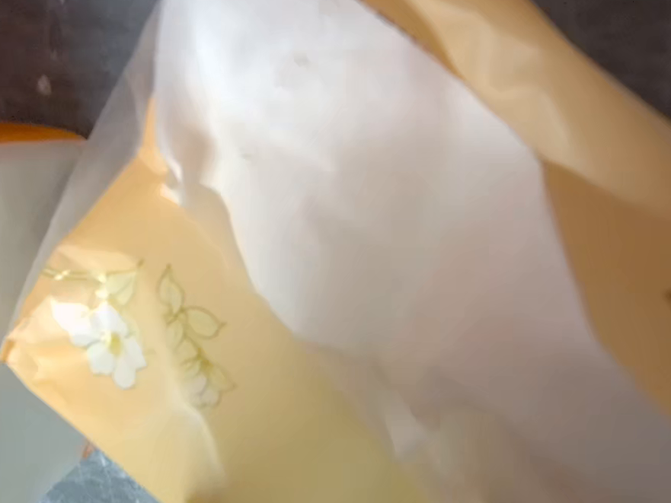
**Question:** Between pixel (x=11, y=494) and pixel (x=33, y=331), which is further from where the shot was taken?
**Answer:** Pixel (x=11, y=494).

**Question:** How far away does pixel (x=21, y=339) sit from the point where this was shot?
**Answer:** 8.7 centimeters.

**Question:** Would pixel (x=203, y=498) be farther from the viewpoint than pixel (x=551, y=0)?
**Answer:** No.

